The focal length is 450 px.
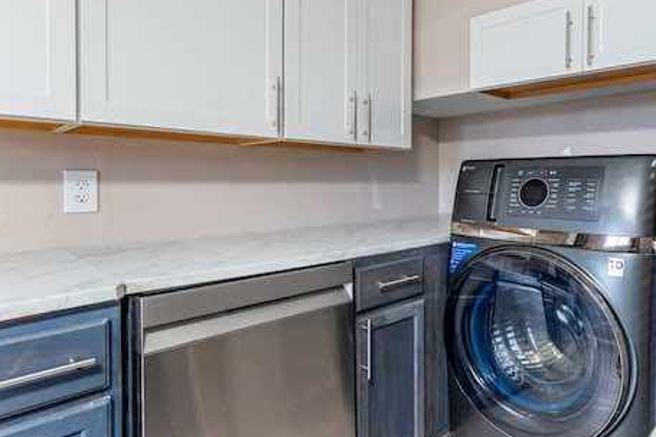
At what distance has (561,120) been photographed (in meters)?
2.07

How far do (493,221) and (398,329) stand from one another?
524 millimetres

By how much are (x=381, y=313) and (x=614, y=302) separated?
0.73 metres

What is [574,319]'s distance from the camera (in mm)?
1416

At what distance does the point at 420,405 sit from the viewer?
1738mm

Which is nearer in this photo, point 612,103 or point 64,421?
point 64,421

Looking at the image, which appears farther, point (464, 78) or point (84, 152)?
point (464, 78)

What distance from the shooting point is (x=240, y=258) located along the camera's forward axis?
1.34 meters

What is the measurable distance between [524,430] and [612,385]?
1.21ft

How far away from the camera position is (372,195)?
2364 mm

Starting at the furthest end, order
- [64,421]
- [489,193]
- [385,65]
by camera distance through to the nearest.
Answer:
[385,65]
[489,193]
[64,421]

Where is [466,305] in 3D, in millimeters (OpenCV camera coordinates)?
(534, 330, 1696)

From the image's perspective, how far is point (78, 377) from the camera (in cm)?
103

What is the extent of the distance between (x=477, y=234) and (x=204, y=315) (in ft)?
3.28

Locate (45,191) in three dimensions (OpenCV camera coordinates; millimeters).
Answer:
(-870, -89, 1519)

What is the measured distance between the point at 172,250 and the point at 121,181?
325 millimetres

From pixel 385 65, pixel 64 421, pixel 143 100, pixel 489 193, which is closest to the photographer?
pixel 64 421

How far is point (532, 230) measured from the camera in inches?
58.2

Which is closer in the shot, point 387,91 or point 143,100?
point 143,100

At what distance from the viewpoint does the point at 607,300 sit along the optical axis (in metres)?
1.29

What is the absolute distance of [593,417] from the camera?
1.37 meters

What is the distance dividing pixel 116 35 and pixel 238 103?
1.29 feet

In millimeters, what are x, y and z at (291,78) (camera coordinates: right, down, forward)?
(-128, -521, 1684)
